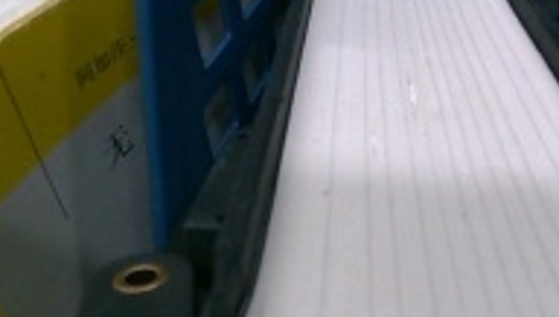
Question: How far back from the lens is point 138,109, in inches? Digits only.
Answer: 3.7

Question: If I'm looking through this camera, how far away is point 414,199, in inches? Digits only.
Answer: 3.0

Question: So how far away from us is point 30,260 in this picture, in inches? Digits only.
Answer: 3.9

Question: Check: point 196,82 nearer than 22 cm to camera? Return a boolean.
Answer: true

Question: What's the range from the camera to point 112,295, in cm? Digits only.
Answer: 6.6

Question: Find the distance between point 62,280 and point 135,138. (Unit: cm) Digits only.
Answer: 2.2

